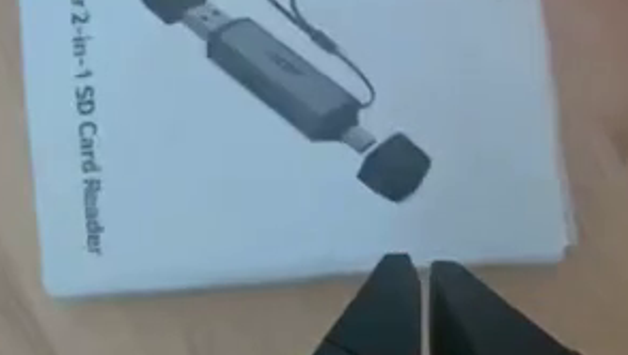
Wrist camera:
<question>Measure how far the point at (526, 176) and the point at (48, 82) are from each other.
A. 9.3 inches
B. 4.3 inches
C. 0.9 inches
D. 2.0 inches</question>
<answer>B.</answer>
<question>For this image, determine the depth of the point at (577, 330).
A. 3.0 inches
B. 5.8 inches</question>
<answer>B.</answer>
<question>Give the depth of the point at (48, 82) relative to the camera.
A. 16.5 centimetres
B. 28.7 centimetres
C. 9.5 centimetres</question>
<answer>A.</answer>
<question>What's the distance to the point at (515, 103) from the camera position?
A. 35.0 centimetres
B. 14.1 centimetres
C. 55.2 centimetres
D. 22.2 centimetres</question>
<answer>B.</answer>
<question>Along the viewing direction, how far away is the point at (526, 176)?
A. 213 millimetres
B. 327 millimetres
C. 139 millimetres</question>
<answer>C.</answer>
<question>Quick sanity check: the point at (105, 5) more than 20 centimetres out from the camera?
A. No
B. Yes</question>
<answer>A.</answer>
